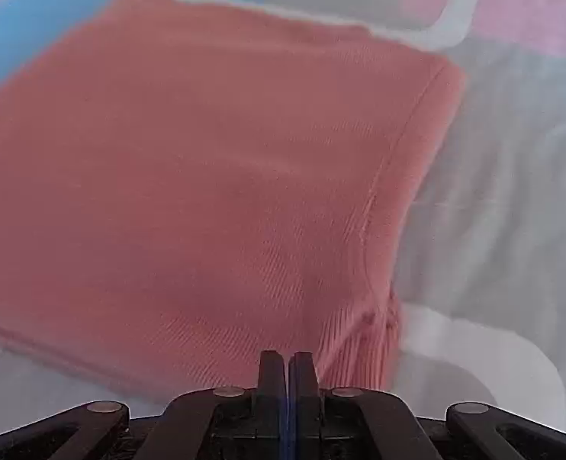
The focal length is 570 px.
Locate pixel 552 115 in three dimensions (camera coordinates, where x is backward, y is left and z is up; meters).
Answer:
(-0.309, -0.161, 0.068)

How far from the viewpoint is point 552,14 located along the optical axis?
0.41m

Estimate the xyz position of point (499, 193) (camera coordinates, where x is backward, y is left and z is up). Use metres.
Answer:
(-0.264, -0.105, 0.018)

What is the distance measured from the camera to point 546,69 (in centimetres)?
34.5

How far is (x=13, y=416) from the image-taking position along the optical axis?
0.19m

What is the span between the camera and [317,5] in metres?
0.41

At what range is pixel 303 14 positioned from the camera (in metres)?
0.39

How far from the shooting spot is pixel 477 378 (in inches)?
7.80

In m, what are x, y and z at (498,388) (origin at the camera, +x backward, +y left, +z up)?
(-0.195, -0.079, -0.059)

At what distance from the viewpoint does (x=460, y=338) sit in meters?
0.21

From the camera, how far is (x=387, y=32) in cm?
37.5

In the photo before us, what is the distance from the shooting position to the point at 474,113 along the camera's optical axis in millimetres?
308
